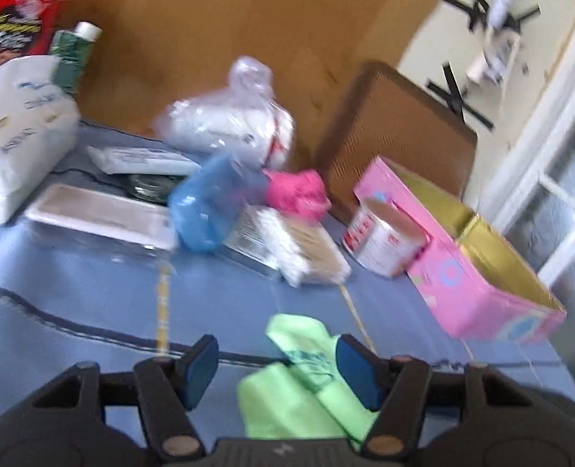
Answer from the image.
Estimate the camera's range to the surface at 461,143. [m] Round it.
about 0.62 meters
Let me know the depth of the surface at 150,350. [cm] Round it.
about 16 centimeters
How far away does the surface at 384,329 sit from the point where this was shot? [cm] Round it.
about 27 centimeters
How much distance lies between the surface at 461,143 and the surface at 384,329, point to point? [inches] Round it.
about 20 inches
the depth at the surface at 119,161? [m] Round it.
about 0.27 meters
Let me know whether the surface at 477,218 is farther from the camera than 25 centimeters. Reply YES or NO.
YES
